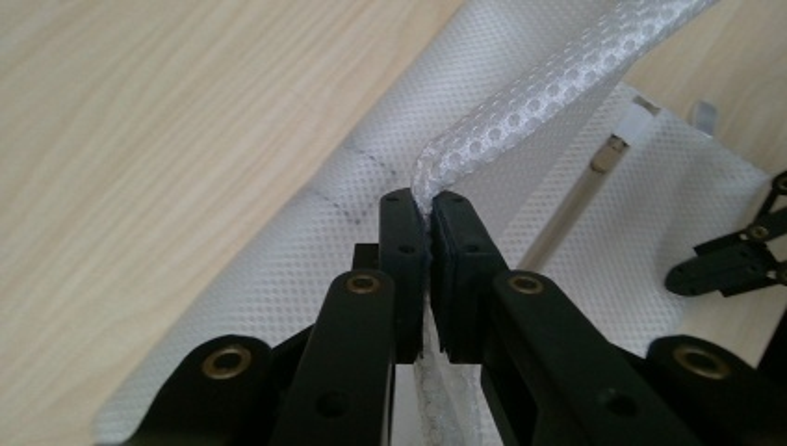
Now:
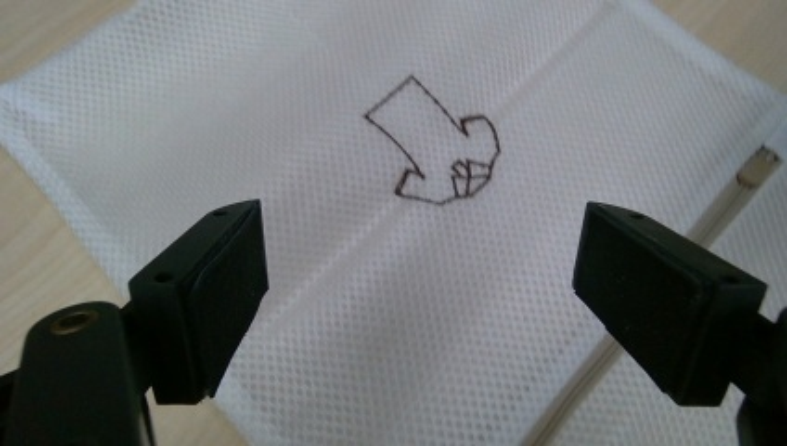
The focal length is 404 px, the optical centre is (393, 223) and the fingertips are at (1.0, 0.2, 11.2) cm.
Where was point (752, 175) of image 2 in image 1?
[603, 163]
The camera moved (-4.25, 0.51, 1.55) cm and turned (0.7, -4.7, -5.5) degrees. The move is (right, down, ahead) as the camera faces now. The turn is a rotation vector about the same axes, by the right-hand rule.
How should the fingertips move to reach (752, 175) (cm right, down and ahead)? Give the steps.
Match in image 1: (603, 163)
Lens distortion: small
With the camera's turn undone = (603, 163) rotated by (-0.7, 4.7, 5.5) degrees = (652, 188)
Disparity in x = 652 - 752 = -100 px
Pixels from centre = 652 - 393 = 259 px
Depth = (focal length * move right - pixels from centre * move ahead) / disparity = (404 * (-4.25) - 259 * 1.55) / (-100) = (-1717 - 401.45) / (-100) = -2118.45 / (-100) = 21.2 cm
Right of the camera ≈ 19.0 cm
Down from the camera ≈ -2.5 cm
Offset = (right, down, depth) - fingertips = (19.0, -2.5, 21.2) - (1.0, 0.2, 11.2) = (18.0, -2.7, 10.0) cm
Would the fingertips close on that exact spot? no
